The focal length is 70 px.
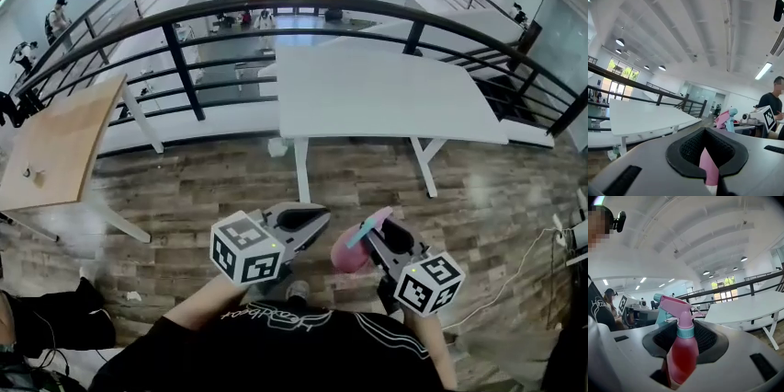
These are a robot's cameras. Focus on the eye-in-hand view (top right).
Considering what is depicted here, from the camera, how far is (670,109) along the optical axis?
1.42 m

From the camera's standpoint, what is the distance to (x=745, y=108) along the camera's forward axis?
9.303 feet

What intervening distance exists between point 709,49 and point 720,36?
1.11m

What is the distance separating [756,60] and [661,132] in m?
4.50

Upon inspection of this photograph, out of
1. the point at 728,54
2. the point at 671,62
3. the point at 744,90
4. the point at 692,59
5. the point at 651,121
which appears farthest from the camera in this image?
the point at 671,62

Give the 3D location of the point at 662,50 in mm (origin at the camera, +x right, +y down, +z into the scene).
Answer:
(-1985, -3587, 4663)

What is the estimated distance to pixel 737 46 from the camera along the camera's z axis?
177.2 centimetres

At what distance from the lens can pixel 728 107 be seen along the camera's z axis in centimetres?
337.5

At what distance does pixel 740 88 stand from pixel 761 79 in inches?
64.95

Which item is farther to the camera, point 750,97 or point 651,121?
point 750,97

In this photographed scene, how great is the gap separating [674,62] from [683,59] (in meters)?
1.27

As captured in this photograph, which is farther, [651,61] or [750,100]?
[651,61]

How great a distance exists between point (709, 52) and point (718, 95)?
3.95m

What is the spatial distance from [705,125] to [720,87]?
8.119ft

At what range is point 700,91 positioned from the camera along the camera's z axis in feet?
20.91

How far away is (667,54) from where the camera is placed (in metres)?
5.04

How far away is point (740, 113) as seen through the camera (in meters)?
2.94

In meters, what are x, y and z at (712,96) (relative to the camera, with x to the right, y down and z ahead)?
(2.397, -0.134, 5.788)

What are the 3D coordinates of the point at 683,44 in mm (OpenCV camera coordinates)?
(-275, -3196, 3477)

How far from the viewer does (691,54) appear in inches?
166.49

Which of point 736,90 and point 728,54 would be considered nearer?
point 728,54

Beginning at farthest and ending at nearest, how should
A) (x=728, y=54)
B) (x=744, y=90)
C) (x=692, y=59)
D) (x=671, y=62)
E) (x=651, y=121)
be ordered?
(x=671, y=62) > (x=692, y=59) > (x=744, y=90) > (x=728, y=54) > (x=651, y=121)

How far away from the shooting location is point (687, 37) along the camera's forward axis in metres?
2.83
